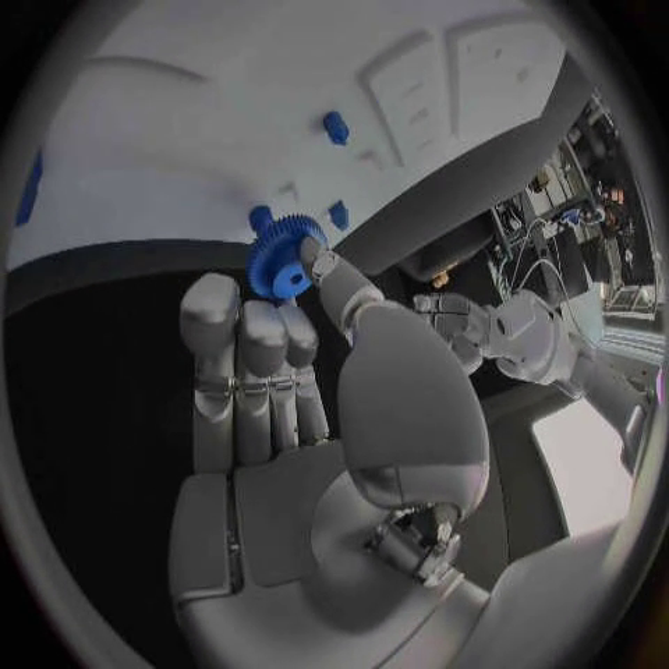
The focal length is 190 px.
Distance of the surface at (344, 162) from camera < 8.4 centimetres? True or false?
False
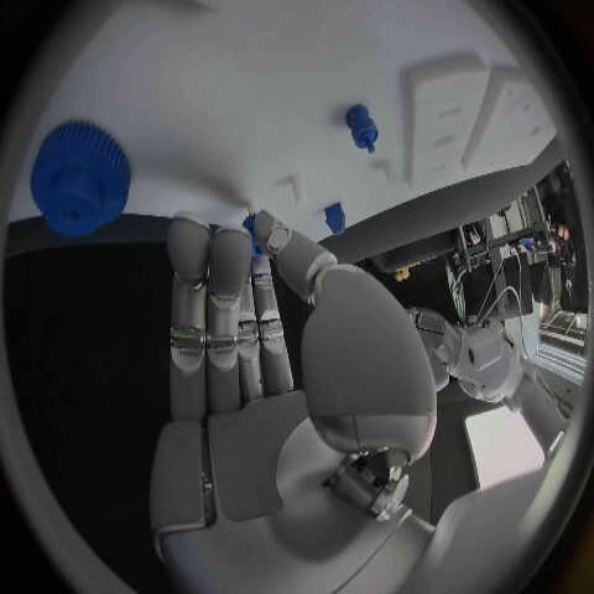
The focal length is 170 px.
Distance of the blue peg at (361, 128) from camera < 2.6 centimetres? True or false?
False
